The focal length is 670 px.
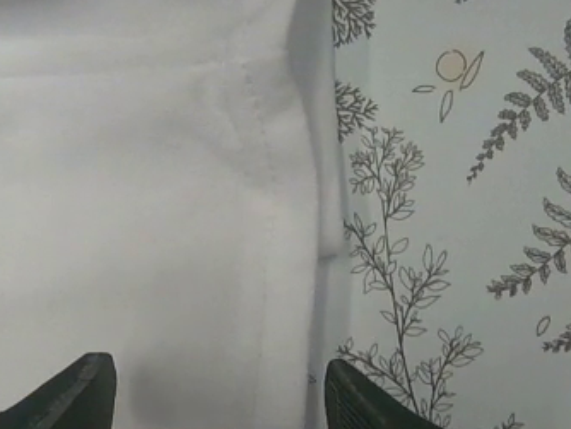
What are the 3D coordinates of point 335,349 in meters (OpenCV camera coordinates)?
(0.013, 0.034, 0.170)

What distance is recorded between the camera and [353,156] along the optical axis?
0.563 ft

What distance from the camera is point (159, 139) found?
17.1cm

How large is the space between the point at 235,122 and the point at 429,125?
4.8cm

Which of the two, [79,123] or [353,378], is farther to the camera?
[79,123]

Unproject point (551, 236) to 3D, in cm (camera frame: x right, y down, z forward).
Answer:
(6.5, 0.6, 17.1)

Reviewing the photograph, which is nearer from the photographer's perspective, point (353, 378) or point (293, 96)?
point (353, 378)

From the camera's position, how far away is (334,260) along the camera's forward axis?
0.559 feet

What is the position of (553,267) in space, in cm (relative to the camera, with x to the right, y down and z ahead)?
(6.6, 1.3, 17.1)

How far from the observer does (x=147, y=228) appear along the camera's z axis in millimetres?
170

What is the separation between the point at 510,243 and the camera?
17.1 centimetres

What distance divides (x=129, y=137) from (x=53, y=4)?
0.128 feet

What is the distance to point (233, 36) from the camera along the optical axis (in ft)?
0.565

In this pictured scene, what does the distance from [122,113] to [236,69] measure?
0.031 meters

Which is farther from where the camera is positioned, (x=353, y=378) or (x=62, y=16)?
(x=62, y=16)

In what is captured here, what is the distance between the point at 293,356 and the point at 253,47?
0.257ft

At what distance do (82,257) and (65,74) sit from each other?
4.7 centimetres

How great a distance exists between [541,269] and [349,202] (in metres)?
0.050

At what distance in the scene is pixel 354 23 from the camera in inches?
6.80

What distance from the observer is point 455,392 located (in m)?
0.170

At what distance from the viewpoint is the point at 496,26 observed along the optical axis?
173 mm
